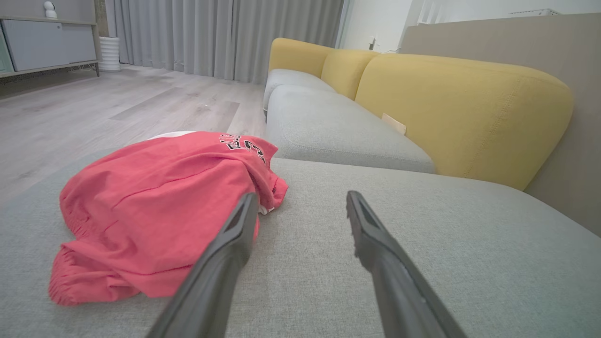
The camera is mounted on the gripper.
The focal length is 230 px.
Input: I need the depth offset of the spot at pixel (515,31) relative to the garment near (160,206), please. A rough figure will do. Answer in a sentence.
Output: Measured from the camera, the spot at pixel (515,31) sits behind the garment near (160,206) by 70cm.
Input: How much distance separates the camera from the spot at pixel (255,48)? A rough figure will do. Answer in a sentence.
Output: In camera coordinates, the spot at pixel (255,48) has a depth of 329cm.
Input: What depth does the camera see the spot at pixel (184,115) at? A rough figure will do. Answer in a sentence.
Output: The distance from the camera to the spot at pixel (184,115) is 171cm.
Input: Depth reading at the spot at pixel (311,234)? A rough figure will do. Answer in a sentence.
Output: The spot at pixel (311,234) lies at roughly 28cm from the camera.
